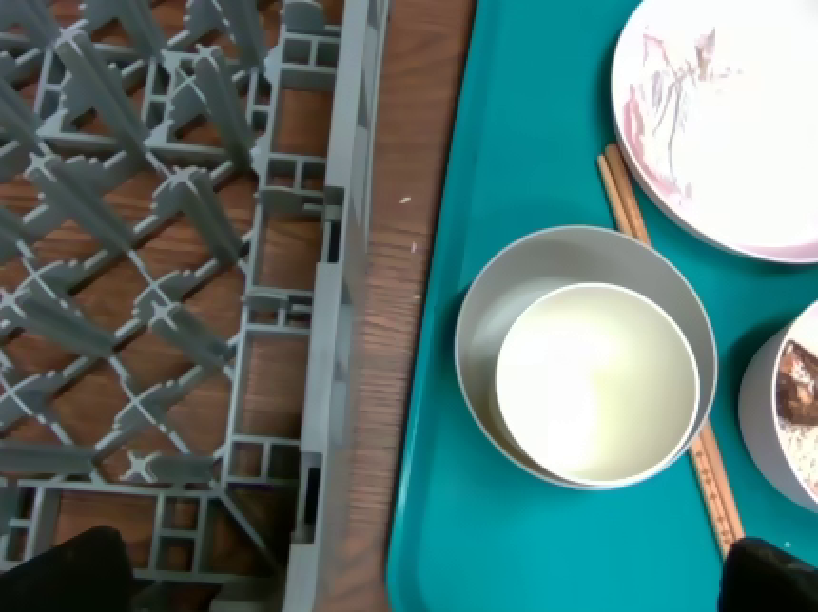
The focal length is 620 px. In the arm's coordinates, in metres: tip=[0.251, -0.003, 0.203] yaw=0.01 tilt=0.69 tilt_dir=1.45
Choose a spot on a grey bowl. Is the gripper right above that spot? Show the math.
Grey bowl: at (567, 255)
Spot straight below the gripper: (378, 510)
Gap right in the picture: about 0.084 m
Gap up in the picture: about 0.119 m
Picture right, in the arm's axes = (cos(yaw), sin(yaw)) = (cos(0.01), sin(0.01)) = (1.000, 0.010)
Picture up, in the arm's axes = (-sin(yaw), cos(yaw)) = (-0.010, 1.000)
Move = gap right * picture right + gap up * picture up = 0.084 * (1.000, 0.010) + 0.119 * (-0.010, 1.000) = (0.083, 0.120) m
New position = tip + move = (0.251, -0.003) + (0.083, 0.120) = (0.334, 0.117) m
Length of the move = sqrt(0.083^2 + 0.120^2) = 0.146 m
Lined up (within 0.02 m)? 0.146 >= 0.02, so no
